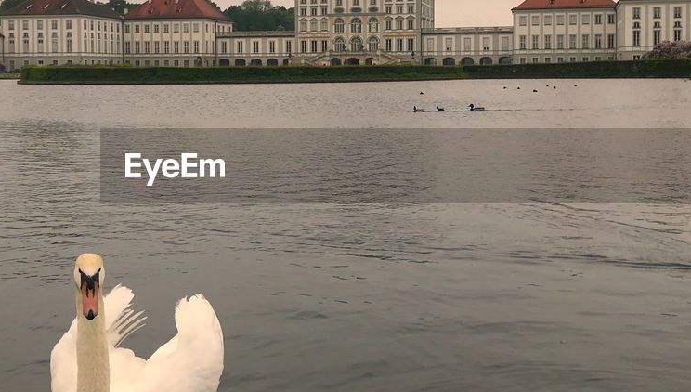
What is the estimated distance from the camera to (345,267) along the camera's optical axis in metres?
13.1

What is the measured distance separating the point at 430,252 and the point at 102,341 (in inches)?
316

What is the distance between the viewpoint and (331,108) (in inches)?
2152

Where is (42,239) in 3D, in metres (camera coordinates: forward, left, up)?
(14.88, 4.36, -0.62)

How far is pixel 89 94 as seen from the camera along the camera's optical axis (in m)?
77.1

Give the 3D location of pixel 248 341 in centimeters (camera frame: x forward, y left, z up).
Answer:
(976, 90, -135)

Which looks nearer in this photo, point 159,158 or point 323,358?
point 323,358

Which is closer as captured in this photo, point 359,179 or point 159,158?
point 359,179

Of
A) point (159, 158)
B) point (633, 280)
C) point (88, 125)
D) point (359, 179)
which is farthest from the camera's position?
point (88, 125)

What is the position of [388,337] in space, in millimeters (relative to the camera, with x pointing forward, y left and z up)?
(9877, -399, -1320)

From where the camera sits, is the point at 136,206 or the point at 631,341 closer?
the point at 631,341

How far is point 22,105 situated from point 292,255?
4896 cm

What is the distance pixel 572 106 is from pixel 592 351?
47984 mm

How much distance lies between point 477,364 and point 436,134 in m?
26.1

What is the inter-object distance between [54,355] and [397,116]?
129 ft

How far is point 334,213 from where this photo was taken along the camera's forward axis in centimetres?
1751

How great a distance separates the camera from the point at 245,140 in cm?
3230

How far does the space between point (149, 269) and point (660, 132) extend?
25965mm

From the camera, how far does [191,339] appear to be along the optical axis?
714 centimetres

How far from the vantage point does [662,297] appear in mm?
11430

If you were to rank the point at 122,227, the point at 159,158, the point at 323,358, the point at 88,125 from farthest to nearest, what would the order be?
the point at 88,125 > the point at 159,158 > the point at 122,227 > the point at 323,358

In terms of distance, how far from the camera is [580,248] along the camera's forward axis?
14246 millimetres

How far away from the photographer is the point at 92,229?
15.7 metres
